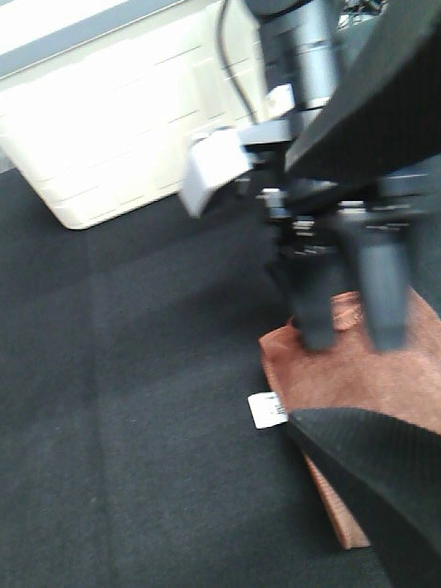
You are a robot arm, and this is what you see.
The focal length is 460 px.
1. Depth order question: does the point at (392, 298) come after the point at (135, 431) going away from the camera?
no
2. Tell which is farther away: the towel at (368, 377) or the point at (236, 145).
the towel at (368, 377)
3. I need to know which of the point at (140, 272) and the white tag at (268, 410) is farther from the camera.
the point at (140, 272)
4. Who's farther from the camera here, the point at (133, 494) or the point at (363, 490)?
the point at (133, 494)
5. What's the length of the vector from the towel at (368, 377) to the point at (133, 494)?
~19.1 cm
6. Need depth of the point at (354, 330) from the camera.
~36.4 cm
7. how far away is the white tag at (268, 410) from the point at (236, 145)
~19.5 cm
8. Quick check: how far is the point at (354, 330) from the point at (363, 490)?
~29.3 cm
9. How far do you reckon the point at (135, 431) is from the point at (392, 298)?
~22.9 cm
